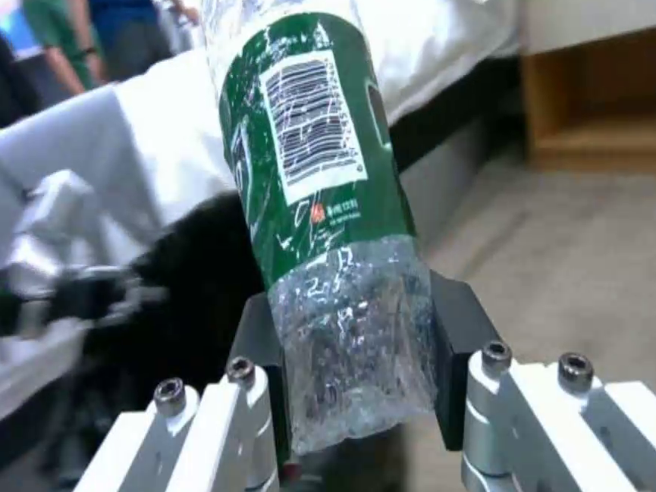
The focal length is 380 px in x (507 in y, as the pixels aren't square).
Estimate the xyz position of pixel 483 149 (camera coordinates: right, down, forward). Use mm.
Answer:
(551, -257, 1323)

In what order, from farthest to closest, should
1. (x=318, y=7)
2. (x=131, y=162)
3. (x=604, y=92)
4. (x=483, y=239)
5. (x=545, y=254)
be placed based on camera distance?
(x=604, y=92)
(x=483, y=239)
(x=545, y=254)
(x=131, y=162)
(x=318, y=7)

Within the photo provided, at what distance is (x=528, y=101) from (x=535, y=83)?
0.137 ft

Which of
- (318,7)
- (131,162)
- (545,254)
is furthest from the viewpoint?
(545,254)

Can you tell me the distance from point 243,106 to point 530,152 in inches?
50.03

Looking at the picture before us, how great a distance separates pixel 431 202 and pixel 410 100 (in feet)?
0.839

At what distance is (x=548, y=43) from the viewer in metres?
1.002

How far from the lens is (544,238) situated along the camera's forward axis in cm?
89.4

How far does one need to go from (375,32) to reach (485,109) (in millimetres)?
491

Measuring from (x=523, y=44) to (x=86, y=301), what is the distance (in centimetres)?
115.9

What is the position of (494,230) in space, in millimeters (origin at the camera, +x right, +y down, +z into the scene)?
(445, -31, 999)

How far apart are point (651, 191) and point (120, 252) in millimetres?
1148

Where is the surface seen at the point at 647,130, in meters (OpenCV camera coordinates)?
(0.831, -0.226, 0.967)

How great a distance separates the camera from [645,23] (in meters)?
0.831

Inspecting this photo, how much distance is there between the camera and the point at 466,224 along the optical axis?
1.078 meters

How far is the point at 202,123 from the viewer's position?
0.647 meters

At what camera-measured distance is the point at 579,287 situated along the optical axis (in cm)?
73.6

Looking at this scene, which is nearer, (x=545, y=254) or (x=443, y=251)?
(x=545, y=254)

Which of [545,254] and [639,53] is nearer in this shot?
[545,254]

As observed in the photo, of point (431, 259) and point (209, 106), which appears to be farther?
point (431, 259)

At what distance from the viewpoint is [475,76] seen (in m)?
1.052

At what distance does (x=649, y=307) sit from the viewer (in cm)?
64.3

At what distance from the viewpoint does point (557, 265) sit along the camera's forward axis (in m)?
0.809
